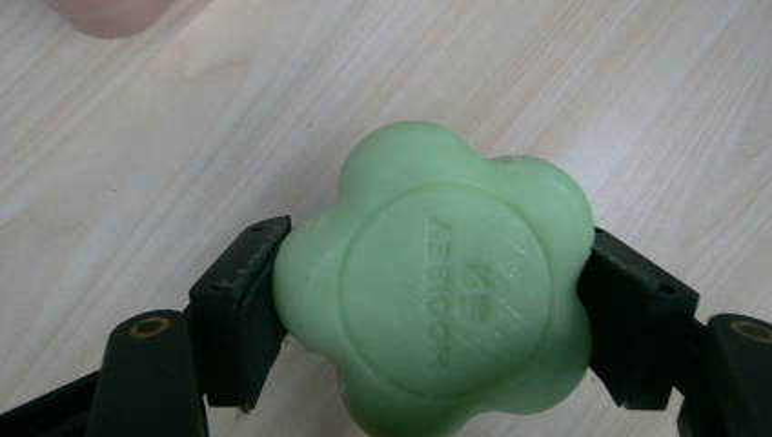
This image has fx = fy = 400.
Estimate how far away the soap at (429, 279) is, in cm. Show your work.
Real size ~ 5.8 cm
Edges: (274, 279), (578, 279)
Apparent size = 578 - 274 = 304 px
Distance = focal length * real size / apparent size = 400 * 5.8 / 304 = 7.6 cm
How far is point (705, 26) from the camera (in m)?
0.155
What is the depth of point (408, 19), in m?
0.147
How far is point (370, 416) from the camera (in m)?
0.076
